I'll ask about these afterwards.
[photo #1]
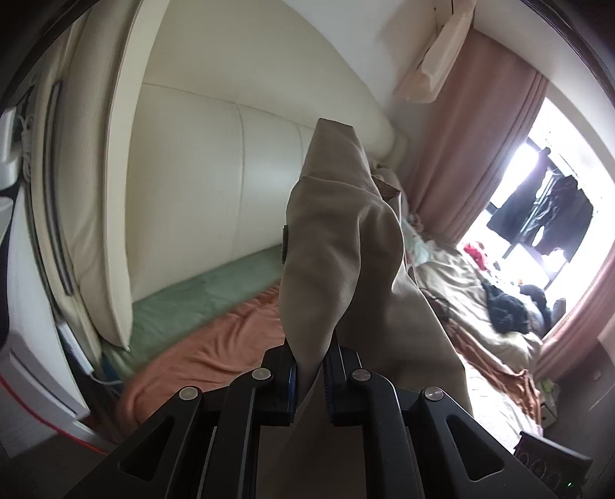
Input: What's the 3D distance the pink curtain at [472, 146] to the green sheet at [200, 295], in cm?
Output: 170.3
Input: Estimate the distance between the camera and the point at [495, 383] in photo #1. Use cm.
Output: 75.5
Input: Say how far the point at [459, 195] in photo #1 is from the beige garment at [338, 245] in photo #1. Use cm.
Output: 162.3
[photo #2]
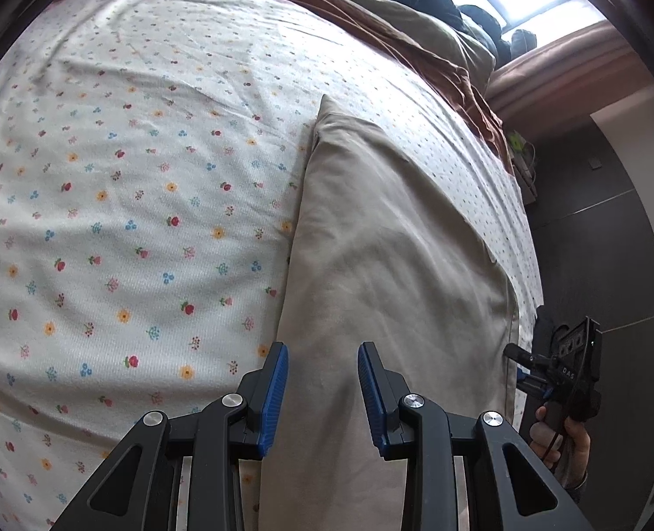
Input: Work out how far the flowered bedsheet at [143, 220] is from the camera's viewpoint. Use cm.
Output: 13.0
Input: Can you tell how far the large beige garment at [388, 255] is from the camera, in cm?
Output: 16.8
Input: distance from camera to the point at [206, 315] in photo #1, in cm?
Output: 46.8
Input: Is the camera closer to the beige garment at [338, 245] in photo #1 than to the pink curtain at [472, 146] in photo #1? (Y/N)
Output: Y
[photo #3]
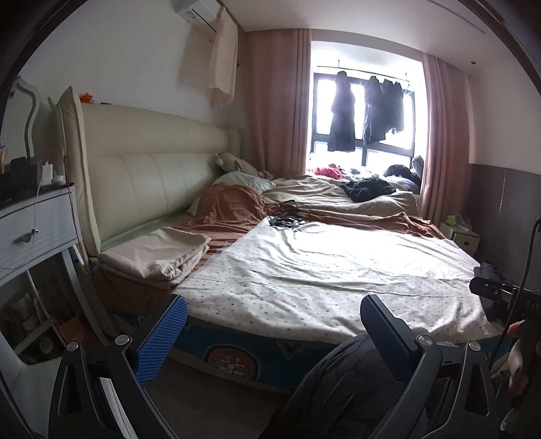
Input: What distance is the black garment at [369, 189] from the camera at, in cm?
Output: 154.1
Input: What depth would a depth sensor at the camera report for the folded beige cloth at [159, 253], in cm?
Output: 62.6
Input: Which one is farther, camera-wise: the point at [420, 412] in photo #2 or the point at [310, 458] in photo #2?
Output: point at [310, 458] in photo #2
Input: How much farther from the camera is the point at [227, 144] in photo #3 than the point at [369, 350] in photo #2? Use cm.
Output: 172.8
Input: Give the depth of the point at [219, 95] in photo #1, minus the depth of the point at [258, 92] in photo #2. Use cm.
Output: 6.2
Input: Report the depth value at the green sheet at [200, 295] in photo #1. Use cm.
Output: 49.5
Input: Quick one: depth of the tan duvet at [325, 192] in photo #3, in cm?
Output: 171.2
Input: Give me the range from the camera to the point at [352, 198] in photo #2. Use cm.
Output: 16.8
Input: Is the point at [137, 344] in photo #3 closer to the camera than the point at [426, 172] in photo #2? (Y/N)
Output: Y
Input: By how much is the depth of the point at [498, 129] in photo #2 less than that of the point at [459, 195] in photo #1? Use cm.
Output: 62.0
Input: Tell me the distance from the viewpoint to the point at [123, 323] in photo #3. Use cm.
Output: 55.5
